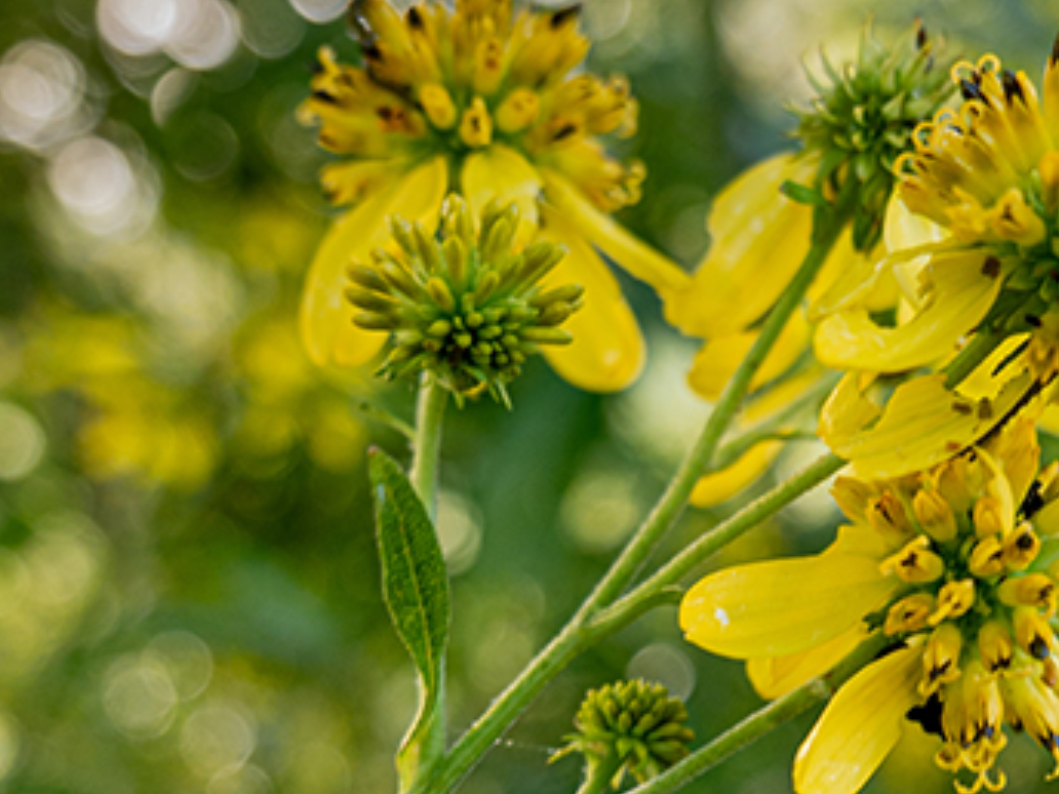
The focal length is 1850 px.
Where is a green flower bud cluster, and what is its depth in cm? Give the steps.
Pixel: (463, 300)
Edges: (349, 293), (577, 306)
Size in pixels = sqrt((577 - 349)**2 + (306 - 293)**2) = 228 px
True size ~ 2.2 cm
Depth = focal length * true size / size in pixels = 1850 * 2.2 / 228 = 17.9 cm
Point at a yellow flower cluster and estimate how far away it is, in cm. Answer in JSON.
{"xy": [965, 410], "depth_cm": 16.9}
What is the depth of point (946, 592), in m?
0.17
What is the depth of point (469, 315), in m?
0.17
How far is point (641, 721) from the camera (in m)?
0.17
